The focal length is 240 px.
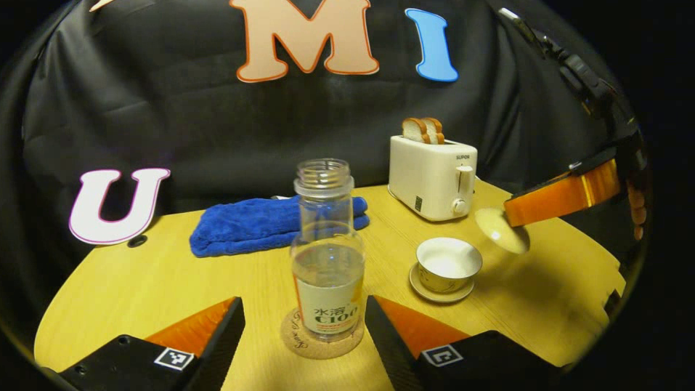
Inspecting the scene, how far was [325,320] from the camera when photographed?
16.8 cm

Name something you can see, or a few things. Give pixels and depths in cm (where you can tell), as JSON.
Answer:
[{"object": "smooth boxy white toaster", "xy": [433, 176], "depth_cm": 39.8}, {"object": "glossy white teacup", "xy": [449, 264], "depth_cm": 25.2}, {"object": "round cork coaster", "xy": [314, 349], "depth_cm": 17.1}, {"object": "folded blue terry towel", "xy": [268, 224], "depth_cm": 36.6}, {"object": "clear plastic water bottle", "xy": [327, 257]}]

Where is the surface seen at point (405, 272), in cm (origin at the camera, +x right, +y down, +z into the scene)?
(8.3, 11.8, 29.7)

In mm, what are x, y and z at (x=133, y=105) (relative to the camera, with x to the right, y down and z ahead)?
(-459, -242, 314)

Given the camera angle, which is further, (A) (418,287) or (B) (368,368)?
(A) (418,287)

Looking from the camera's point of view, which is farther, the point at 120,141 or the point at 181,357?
the point at 120,141

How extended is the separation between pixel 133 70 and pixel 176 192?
0.38 m

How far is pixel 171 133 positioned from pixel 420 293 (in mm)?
579

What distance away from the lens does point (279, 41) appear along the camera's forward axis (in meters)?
0.35

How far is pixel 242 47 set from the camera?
36.2 centimetres

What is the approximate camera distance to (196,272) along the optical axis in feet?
0.89

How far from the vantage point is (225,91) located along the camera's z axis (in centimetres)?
40.0

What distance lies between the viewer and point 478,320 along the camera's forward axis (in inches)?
8.00

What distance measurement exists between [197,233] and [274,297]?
18.3 centimetres

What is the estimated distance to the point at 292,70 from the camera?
42.0 cm

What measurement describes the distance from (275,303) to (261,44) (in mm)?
532

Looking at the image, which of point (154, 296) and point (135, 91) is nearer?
point (154, 296)

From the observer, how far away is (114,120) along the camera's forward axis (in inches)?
11.80
